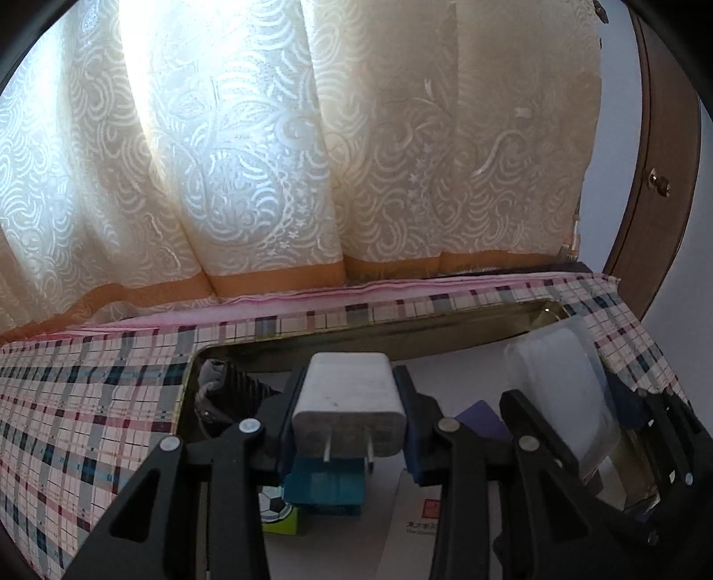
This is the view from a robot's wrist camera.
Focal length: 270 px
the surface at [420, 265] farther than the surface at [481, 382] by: 0.098 metres
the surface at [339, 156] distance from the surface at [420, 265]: 0.143 metres
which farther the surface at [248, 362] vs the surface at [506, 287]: the surface at [506, 287]
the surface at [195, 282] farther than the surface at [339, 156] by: 0.055 metres
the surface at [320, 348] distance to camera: 0.186 metres
